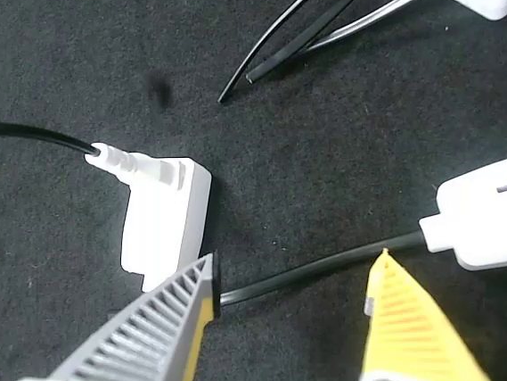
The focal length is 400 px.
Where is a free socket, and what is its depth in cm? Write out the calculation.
Location: (491, 220)
Endpoints: (474, 170), (474, 270)
Size in the image = 270 − 170 = 100 px
Real size ≈ 3.1 cm
Depth = focal length × real size ÷ size in the image = 400 × 3.1 ÷ 100 = 12.4 cm
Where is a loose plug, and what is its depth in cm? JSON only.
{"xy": [161, 222], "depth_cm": 16.1}
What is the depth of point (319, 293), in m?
0.149
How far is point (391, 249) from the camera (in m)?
0.144
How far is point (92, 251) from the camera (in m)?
0.193
